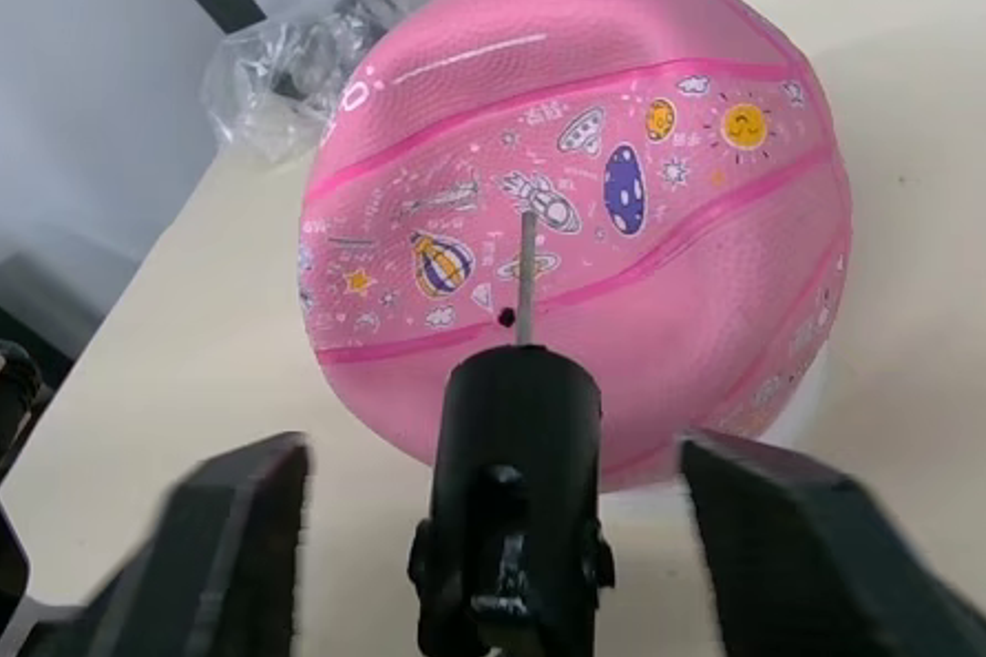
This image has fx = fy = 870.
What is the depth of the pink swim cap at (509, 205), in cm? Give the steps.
Physical size ~ 15.4 cm
Opposite edges: (313, 177), (844, 255)
Size in the image = sqrt((844 - 313)**2 + (255 - 177)**2) = 537 px
Depth = focal length * physical size / size in the image = 870 * 15.4 / 537 = 24.9 cm
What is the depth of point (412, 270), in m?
0.269
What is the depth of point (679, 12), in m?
0.220
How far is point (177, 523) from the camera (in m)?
0.078
